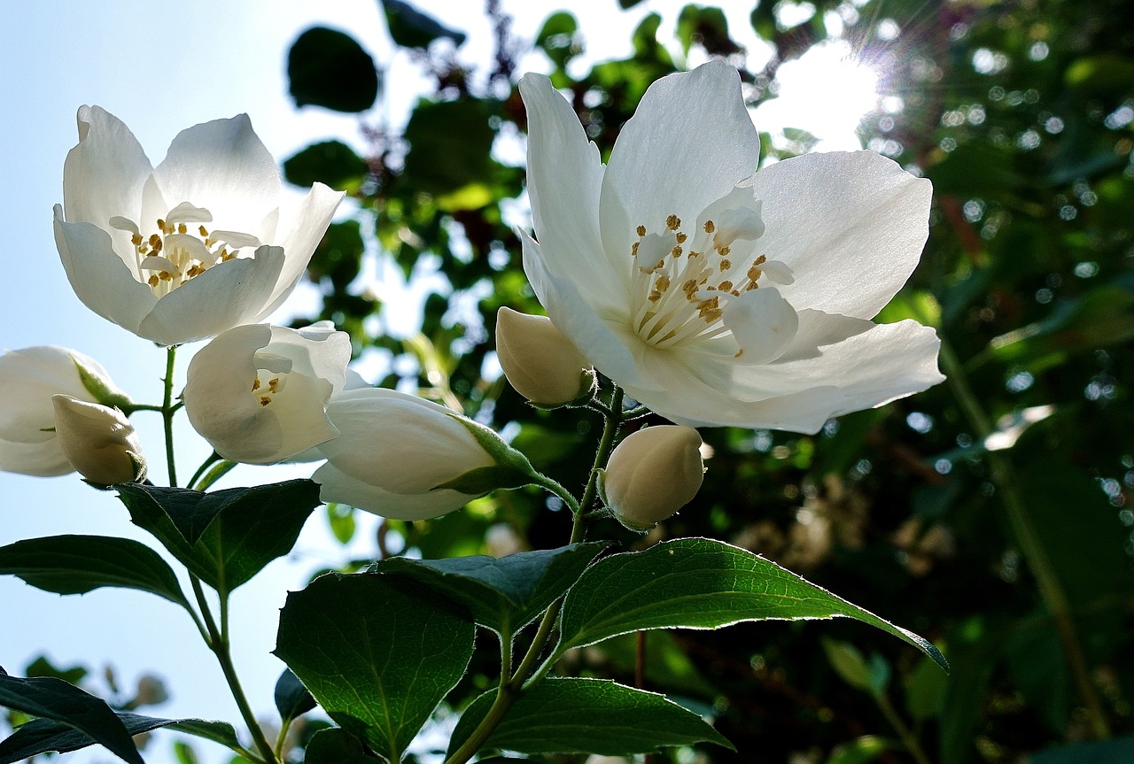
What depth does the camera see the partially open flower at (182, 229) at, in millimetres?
about 128 millimetres
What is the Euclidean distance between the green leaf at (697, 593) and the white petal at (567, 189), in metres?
about 0.04 metres
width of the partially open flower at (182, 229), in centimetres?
about 3 centimetres
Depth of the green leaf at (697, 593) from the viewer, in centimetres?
about 11 centimetres
